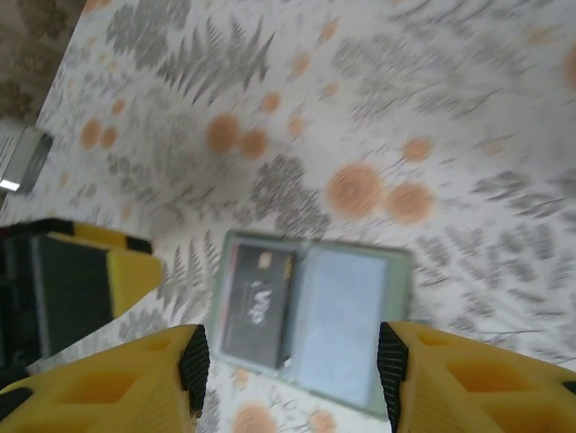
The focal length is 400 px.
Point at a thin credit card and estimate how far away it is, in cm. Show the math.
Location: (258, 301)
Edges: (249, 360), (266, 247)
Span in the image = √((266 − 249)² + (360 − 247)²) = 114 px
True span ≈ 8.4 cm
Distance = focal length × true span ÷ span in the image = 400 × 8.4 ÷ 114 = 29.5 cm
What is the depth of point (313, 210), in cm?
30.7
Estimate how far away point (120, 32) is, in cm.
50.3
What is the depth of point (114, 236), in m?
0.311
